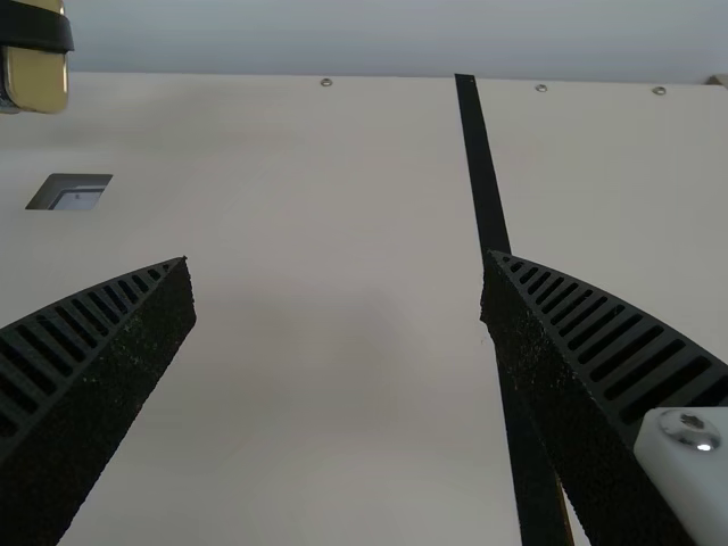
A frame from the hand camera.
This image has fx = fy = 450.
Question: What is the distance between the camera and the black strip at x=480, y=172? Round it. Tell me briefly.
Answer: The black strip at x=480, y=172 has a depth from the camera of 44 centimetres.

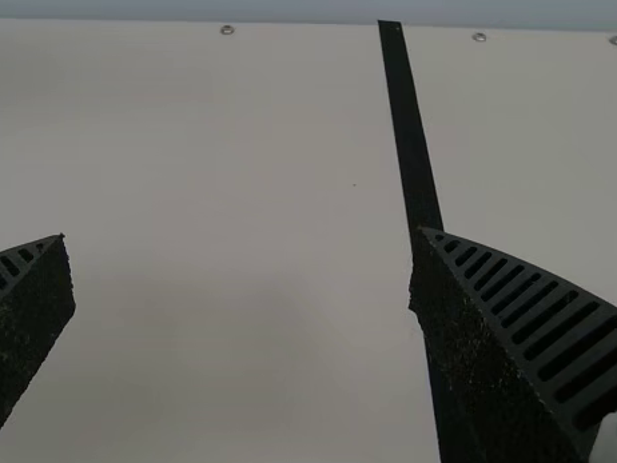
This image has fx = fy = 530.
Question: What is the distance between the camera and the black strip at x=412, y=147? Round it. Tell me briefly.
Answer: The black strip at x=412, y=147 has a depth from the camera of 44 centimetres.

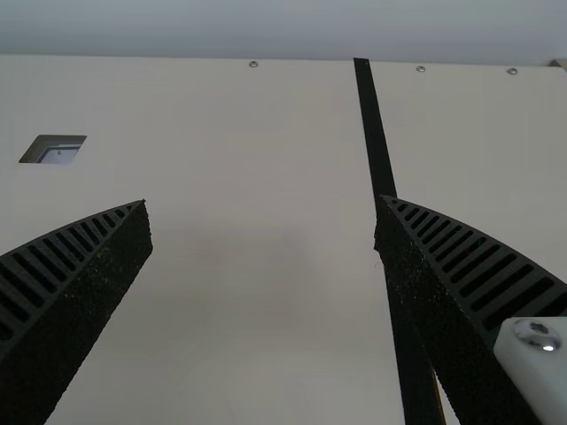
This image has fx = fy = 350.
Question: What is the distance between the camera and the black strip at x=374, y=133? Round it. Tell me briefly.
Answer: The black strip at x=374, y=133 has a depth from the camera of 44 centimetres.

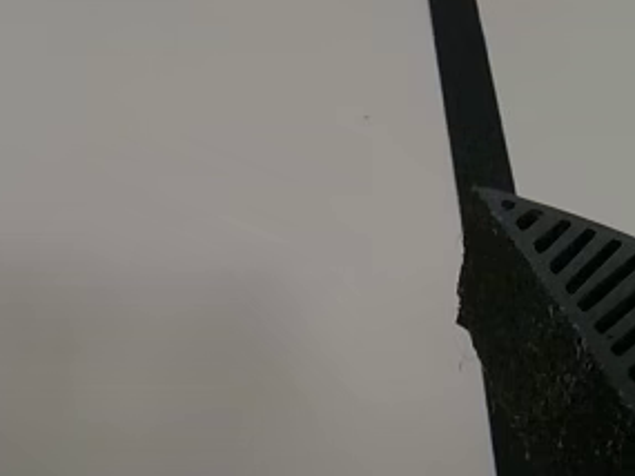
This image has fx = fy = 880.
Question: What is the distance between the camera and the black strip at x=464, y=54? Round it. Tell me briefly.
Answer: The black strip at x=464, y=54 has a depth from the camera of 44 centimetres.

